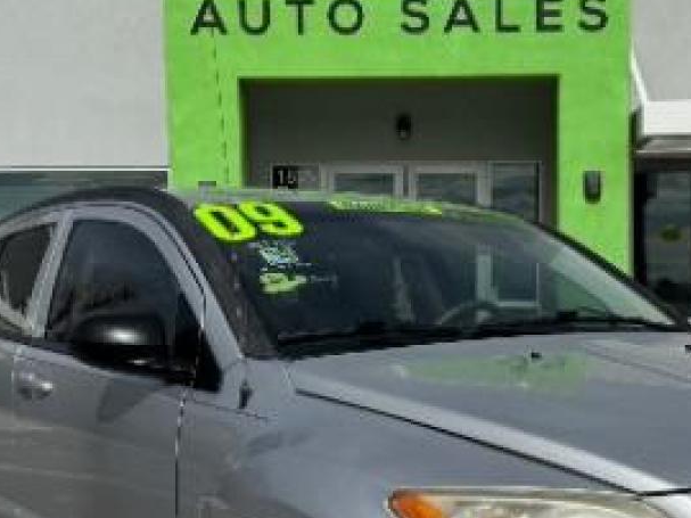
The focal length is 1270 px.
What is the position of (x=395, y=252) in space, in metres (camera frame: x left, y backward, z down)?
(-0.16, -3.95, -0.02)

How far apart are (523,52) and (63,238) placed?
918cm

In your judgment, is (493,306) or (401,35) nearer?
(493,306)

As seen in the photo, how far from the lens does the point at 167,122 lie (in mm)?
13836

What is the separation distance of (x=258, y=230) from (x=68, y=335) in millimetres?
716

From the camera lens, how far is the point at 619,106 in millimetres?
12998

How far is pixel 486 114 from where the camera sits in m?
14.8

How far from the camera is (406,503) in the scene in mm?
2578

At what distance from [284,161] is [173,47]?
2.25 m

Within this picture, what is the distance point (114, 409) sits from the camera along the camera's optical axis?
3735mm

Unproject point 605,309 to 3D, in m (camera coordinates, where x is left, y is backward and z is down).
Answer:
(-0.84, -4.10, 0.16)

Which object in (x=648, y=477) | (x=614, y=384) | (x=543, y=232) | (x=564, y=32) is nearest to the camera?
(x=648, y=477)

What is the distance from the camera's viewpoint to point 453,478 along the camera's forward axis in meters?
2.55

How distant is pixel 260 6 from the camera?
13247mm

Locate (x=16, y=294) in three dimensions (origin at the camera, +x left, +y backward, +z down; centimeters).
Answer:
(122, -485, 14)

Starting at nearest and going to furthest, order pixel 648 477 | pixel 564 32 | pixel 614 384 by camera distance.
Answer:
pixel 648 477
pixel 614 384
pixel 564 32

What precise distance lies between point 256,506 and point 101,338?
28.3 inches

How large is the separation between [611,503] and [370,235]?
5.68 ft

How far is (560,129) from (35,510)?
9.62 metres

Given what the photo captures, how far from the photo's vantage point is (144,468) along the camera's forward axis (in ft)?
11.7

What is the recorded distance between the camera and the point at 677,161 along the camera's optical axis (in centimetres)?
1412

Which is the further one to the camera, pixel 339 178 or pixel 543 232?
pixel 339 178
